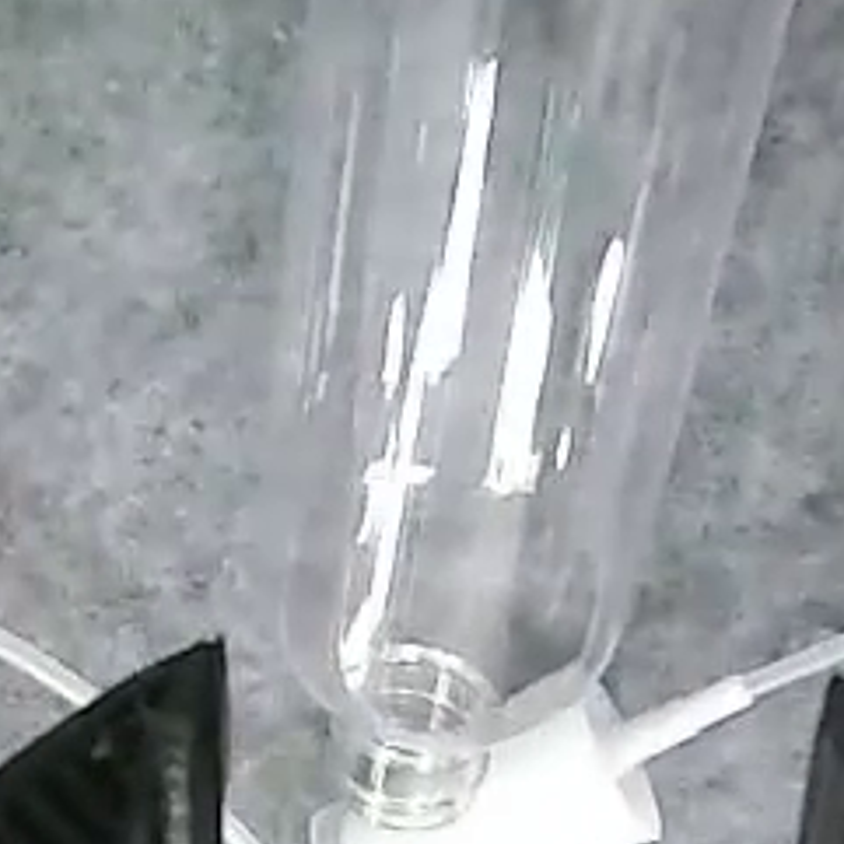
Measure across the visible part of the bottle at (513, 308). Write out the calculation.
Actual size ≈ 4.9 cm
Edges: (289, 286), (704, 328)
Size in pixels = √((704 − 289)² + (328 − 286)²) = 417 px
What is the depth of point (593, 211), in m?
0.179
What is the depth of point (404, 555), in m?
0.196
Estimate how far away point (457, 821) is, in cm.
20.1
